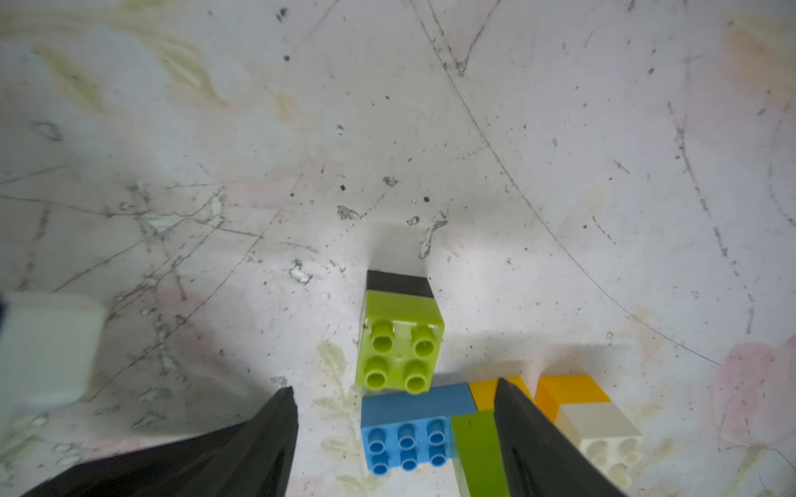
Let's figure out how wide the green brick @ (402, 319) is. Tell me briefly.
Edge to edge, the green brick @ (402, 319) spans 31 millimeters.

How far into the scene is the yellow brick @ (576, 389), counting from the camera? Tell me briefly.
The camera sees the yellow brick @ (576, 389) at a depth of 163 millimeters.

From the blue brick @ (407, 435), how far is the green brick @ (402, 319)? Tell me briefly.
From the blue brick @ (407, 435) to the green brick @ (402, 319) it is 79 millimeters.

